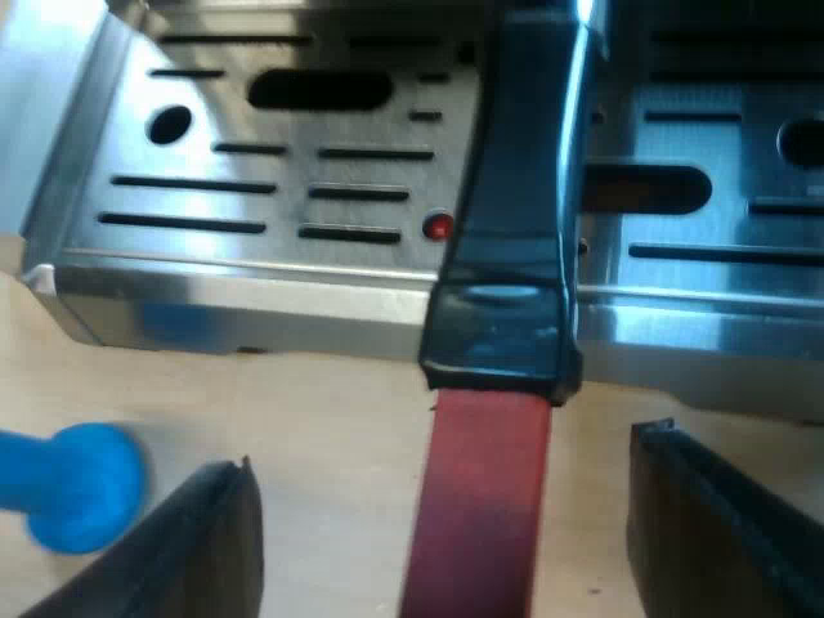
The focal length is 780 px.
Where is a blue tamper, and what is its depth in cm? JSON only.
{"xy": [77, 487], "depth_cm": 28.5}
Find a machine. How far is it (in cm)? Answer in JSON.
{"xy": [258, 219], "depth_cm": 27.4}
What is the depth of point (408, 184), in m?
0.266
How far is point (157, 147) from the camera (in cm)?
29.4
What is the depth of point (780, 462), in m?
0.261
